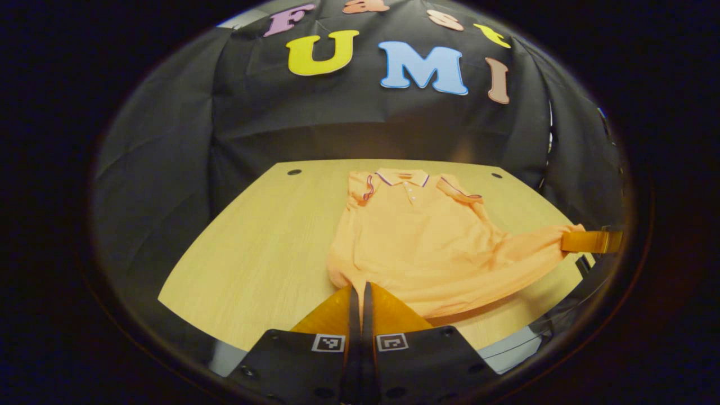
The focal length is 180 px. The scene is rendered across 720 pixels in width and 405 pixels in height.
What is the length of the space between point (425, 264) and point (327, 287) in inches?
6.40

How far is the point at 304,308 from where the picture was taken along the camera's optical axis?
0.676ft

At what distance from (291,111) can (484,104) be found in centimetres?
91.2

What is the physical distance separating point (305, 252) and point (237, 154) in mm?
856

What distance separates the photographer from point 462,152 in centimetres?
73.6

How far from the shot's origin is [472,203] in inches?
16.36

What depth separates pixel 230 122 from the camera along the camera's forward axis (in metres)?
0.676

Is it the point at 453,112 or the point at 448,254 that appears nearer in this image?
the point at 448,254

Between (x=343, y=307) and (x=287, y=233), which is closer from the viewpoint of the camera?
(x=343, y=307)

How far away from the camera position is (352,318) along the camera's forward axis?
8.8cm

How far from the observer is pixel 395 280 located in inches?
9.40

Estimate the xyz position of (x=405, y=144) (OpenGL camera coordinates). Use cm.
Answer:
(19.7, 31.5, -73.6)

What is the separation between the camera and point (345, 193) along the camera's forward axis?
1.672 feet

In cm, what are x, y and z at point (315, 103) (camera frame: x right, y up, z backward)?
(-19.7, 51.5, -64.9)

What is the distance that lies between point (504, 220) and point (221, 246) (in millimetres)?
702

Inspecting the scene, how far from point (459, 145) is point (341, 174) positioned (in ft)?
1.913

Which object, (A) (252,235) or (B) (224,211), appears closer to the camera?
(A) (252,235)

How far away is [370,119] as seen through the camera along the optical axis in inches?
26.64

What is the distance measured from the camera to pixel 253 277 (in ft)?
0.803

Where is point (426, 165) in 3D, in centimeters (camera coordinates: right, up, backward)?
(28.6, 20.6, -72.5)

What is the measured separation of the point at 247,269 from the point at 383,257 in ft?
0.805

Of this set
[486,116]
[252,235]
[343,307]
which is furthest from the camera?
[486,116]

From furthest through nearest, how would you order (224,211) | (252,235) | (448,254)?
(224,211), (252,235), (448,254)
